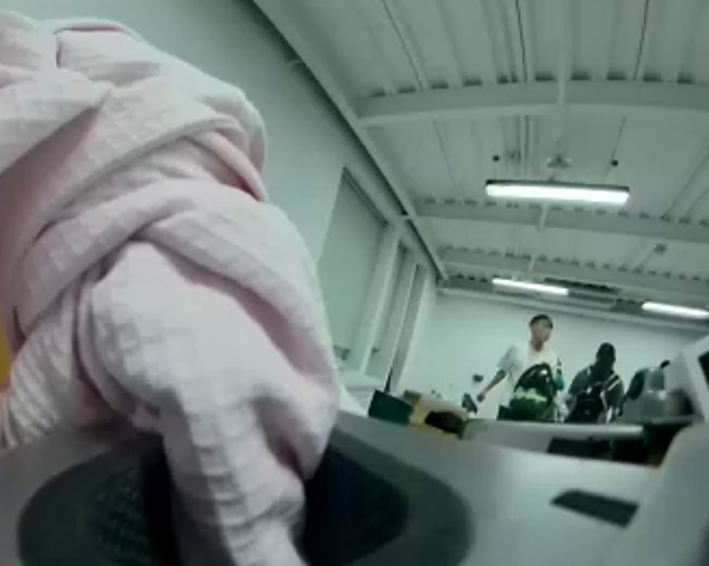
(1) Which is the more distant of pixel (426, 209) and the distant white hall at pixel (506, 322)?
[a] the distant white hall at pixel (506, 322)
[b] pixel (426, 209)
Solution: [a] the distant white hall at pixel (506, 322)
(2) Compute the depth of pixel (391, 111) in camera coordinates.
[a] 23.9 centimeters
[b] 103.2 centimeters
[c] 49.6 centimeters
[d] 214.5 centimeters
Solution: [d] 214.5 centimeters
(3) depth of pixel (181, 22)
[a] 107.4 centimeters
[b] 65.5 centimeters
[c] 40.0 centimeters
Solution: [a] 107.4 centimeters
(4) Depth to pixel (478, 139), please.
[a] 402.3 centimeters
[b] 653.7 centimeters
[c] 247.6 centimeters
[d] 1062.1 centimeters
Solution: [c] 247.6 centimeters
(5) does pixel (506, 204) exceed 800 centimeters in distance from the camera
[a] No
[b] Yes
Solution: [a] No
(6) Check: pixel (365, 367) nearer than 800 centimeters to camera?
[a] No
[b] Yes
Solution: [b] Yes
